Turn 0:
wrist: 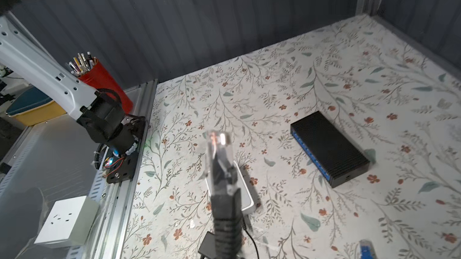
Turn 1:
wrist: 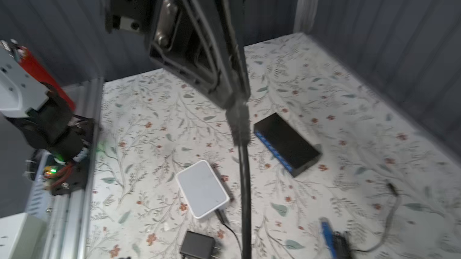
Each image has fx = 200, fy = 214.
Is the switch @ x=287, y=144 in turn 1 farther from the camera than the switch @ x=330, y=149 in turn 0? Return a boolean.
true
